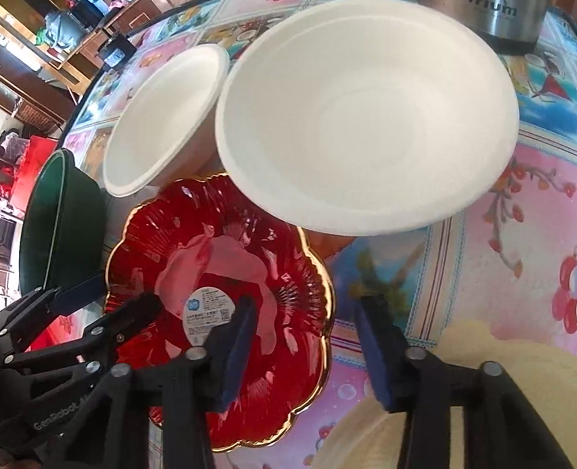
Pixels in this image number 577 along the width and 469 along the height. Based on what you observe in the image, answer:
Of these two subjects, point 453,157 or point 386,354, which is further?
point 453,157

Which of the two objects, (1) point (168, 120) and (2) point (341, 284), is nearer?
(2) point (341, 284)

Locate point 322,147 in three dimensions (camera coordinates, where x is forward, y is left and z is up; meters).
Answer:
(0.153, -0.020, 0.052)

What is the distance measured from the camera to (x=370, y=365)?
85mm

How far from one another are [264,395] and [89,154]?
357 millimetres

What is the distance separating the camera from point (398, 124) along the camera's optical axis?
0.473 ft

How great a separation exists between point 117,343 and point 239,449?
101 millimetres

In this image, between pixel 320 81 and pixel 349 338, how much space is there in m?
0.155

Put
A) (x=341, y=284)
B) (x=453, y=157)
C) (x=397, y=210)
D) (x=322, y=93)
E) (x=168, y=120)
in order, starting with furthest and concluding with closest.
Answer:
(x=168, y=120) > (x=322, y=93) > (x=341, y=284) > (x=453, y=157) > (x=397, y=210)

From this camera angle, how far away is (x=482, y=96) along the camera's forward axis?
90 millimetres

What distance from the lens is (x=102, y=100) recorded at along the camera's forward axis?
0.321 meters

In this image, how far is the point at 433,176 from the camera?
11.9 centimetres

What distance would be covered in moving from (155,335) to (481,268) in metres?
0.207

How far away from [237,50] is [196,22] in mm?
162

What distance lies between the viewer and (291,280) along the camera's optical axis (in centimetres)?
13.6

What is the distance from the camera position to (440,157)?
0.397 feet

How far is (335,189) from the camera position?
13.8 centimetres

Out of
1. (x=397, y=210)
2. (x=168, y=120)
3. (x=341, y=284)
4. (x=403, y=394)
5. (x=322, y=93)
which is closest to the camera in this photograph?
(x=403, y=394)

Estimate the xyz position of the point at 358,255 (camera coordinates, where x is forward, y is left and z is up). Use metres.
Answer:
(0.138, -0.037, -0.011)

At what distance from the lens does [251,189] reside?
109 millimetres

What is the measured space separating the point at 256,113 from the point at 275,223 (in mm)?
62

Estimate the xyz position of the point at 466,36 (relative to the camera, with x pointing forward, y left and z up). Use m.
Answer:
(0.087, -0.090, 0.104)

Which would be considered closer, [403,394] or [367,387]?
[403,394]
